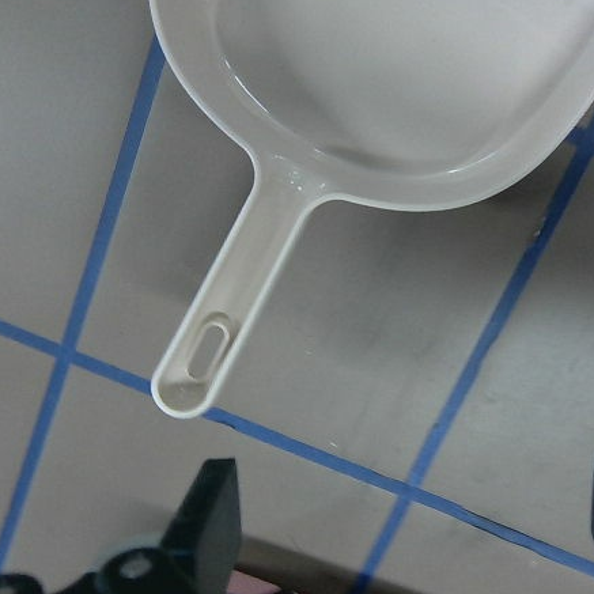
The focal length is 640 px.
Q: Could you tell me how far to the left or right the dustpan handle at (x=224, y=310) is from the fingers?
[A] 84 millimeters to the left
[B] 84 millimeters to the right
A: A
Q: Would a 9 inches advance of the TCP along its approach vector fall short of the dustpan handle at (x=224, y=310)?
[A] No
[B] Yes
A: A
